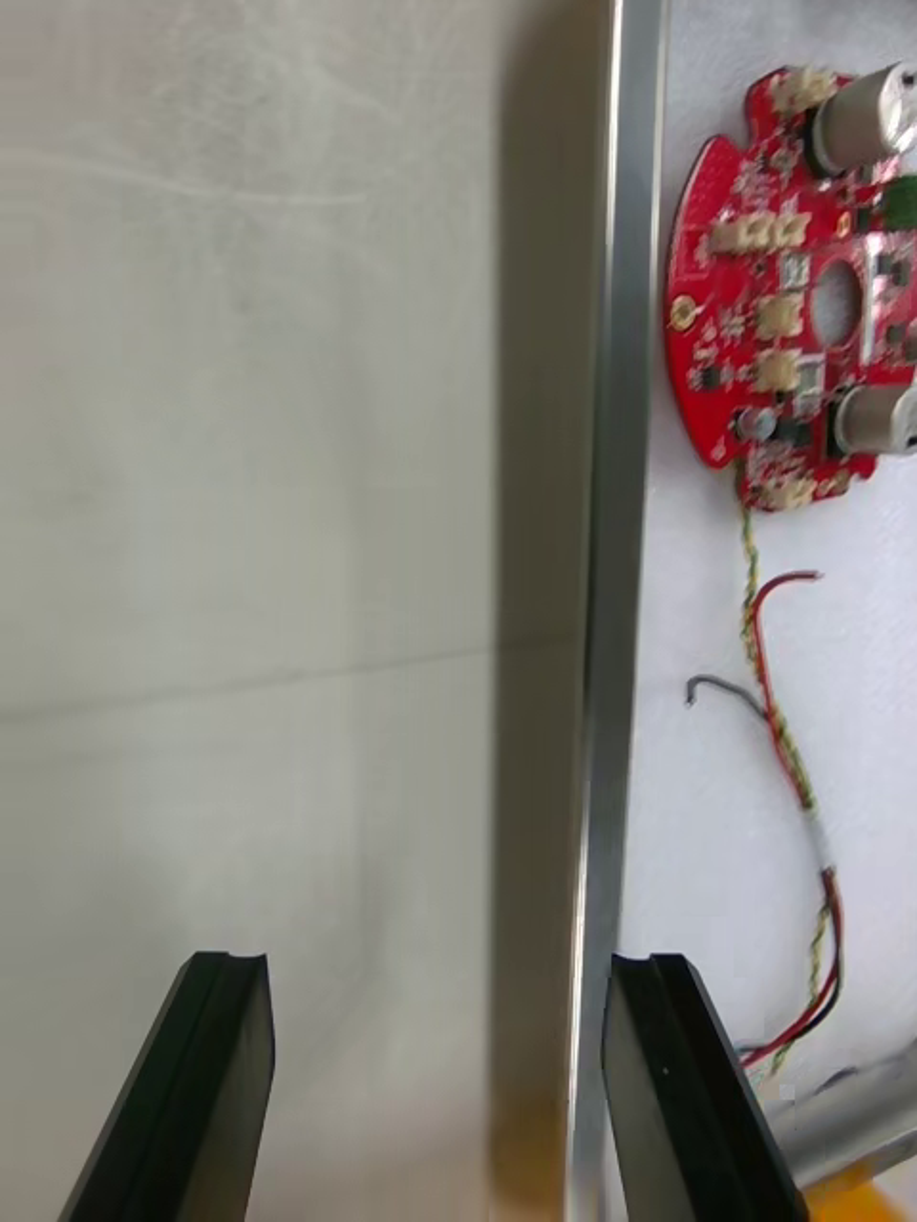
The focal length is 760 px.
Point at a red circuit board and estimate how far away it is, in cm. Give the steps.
Position in the image: (711, 308)
Edge pixels: (790, 117), (790, 506)
Apparent size = 506 - 117 = 389 px
Physical size ≈ 9.0 cm
Depth = focal length * physical size / apparent size = 760 * 9.0 / 389 = 17.6 cm
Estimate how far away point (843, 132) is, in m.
0.169
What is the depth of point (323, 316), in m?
0.144
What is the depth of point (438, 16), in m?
0.138
